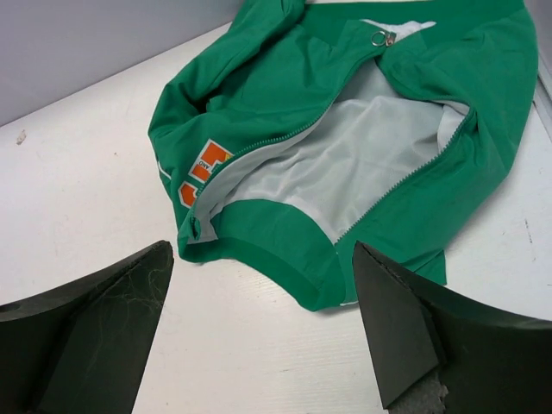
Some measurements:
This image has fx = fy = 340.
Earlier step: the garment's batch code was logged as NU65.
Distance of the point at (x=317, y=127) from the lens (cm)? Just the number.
41.9
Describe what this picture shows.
A crumpled green garment with an open zip and a pale lining lies on a white surface, with two dark gripper fingers in front of it.
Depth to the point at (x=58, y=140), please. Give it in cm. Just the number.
64.2
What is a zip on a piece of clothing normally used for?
Fastening and opening it
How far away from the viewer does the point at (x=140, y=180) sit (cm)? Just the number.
54.6
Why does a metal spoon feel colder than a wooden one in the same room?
Metal conducts heat away from your hand faster than wood does.
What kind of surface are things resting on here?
Things are resting on a flat, white surface.
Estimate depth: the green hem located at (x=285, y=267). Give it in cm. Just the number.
41.4
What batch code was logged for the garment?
NU65
